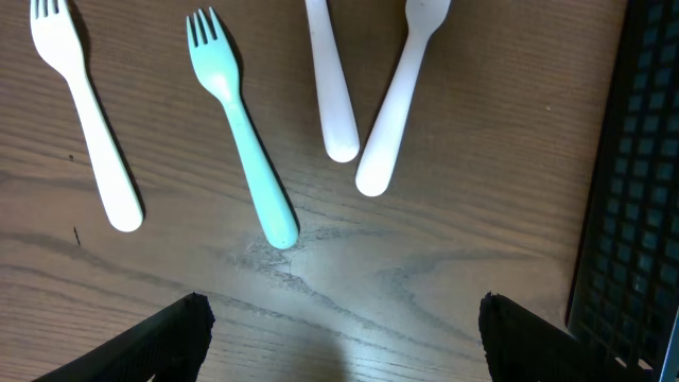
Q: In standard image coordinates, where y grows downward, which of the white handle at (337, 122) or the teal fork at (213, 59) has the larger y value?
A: the white handle
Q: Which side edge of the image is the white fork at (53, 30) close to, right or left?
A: left
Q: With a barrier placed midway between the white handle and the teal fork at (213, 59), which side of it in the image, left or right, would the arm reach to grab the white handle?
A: right
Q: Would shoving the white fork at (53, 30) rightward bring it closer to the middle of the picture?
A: yes
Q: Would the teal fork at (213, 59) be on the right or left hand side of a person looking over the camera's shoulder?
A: left
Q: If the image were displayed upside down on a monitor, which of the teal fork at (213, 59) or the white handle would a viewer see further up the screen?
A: the white handle
